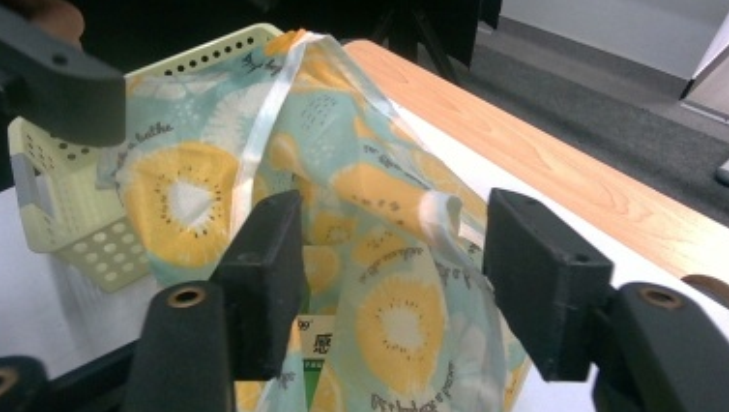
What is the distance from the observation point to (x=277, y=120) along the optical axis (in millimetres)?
165

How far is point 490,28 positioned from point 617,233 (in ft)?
5.572

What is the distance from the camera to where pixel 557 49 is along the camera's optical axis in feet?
5.491

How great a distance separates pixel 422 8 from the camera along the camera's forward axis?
1476mm

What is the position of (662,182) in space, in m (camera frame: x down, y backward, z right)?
(-0.066, -1.203, 0.848)

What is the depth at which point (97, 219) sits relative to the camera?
42.4 centimetres

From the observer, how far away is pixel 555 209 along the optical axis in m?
0.390

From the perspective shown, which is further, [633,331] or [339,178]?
[339,178]

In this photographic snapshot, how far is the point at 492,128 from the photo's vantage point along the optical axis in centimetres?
49.5

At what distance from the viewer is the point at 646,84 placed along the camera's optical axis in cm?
148.7

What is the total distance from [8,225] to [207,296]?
0.502m

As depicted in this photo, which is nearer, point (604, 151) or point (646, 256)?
point (646, 256)

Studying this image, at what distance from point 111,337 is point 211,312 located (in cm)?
34.7

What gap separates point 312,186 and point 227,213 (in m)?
0.032

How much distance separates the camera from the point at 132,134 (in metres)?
0.148

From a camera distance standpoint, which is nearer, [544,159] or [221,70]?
[221,70]

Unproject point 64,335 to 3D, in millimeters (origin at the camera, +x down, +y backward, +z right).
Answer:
(108, -345, -250)
